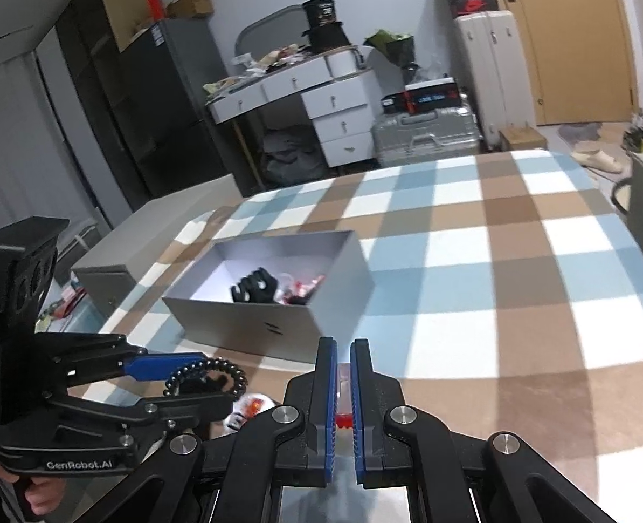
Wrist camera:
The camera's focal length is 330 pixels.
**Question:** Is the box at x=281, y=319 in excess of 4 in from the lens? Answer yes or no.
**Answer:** yes

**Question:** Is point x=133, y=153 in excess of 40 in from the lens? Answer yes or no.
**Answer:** yes

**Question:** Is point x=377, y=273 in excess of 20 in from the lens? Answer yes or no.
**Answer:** no

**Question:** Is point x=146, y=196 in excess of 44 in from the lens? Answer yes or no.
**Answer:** yes

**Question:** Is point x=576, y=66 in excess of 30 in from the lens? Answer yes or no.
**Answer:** yes

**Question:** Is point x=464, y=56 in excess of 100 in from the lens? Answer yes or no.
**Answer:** no

